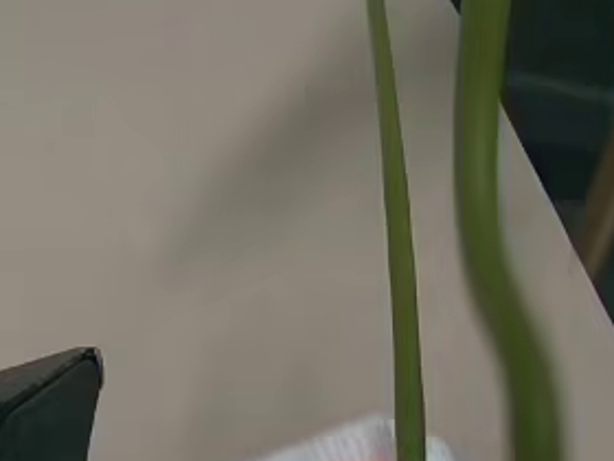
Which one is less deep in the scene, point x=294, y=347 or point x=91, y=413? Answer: Point x=91, y=413.
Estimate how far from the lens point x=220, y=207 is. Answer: 13.2 in.
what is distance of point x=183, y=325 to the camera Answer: 11.4 in.
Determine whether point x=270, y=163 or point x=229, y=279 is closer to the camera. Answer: Point x=229, y=279.
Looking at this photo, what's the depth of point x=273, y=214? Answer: 13.1 in.
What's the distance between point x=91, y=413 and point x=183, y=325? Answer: 7.5 in.
